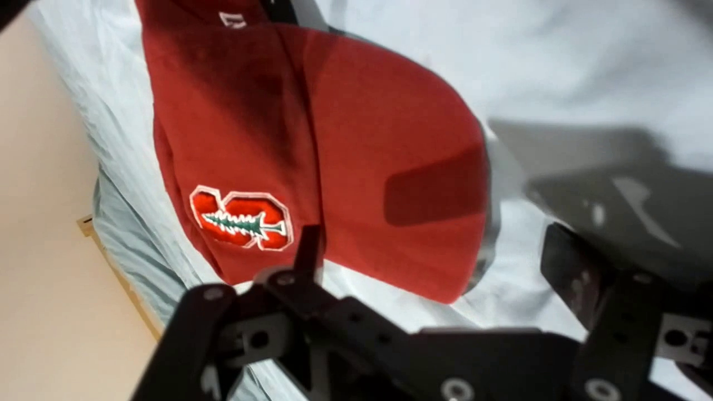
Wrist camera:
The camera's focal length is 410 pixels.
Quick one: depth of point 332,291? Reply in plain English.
Along the camera's viewing axis, point 332,291 is 13.7 inches out.
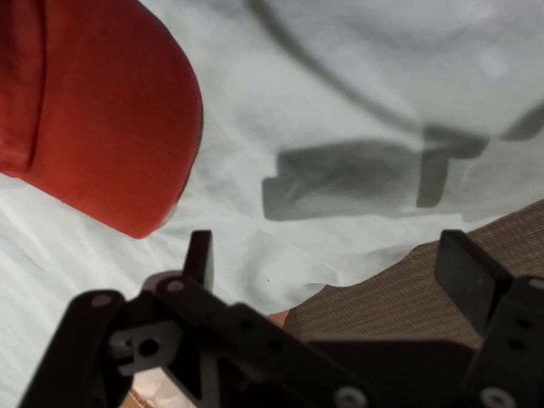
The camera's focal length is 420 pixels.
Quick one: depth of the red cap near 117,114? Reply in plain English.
Along the camera's viewing axis, the red cap near 117,114 is 7.6 inches out.
